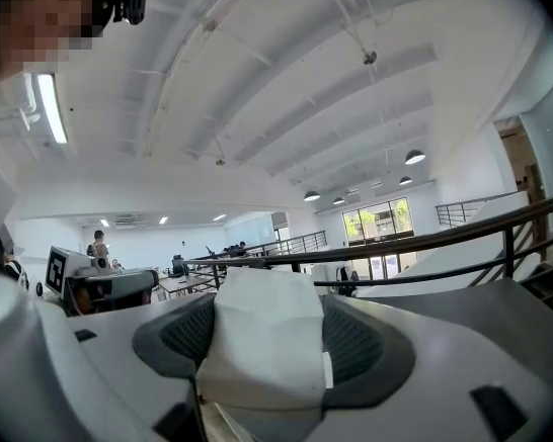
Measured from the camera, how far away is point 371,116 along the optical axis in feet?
11.063

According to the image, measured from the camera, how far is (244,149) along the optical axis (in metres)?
4.296

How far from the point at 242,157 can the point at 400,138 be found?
17.783 feet

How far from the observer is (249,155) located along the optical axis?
4389mm

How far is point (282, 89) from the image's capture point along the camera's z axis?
2456 millimetres

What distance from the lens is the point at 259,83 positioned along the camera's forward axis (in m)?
2.056

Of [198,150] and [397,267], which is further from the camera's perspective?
[397,267]

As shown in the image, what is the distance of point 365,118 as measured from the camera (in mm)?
3462

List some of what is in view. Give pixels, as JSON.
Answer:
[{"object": "tissue pack", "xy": [266, 339]}]

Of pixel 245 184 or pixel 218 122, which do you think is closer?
pixel 218 122

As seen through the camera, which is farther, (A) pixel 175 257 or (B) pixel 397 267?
(B) pixel 397 267

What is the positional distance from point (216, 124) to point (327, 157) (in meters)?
3.951

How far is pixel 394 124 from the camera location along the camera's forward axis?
3505 mm

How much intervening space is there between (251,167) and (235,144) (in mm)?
1334

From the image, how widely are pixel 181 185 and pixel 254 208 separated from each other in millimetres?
2493

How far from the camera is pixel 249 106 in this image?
2.751 m

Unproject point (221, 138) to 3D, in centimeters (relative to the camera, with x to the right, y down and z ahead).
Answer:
(-140.3, -214.0, 352.7)

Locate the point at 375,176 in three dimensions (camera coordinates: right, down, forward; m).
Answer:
(4.510, -2.027, 6.229)
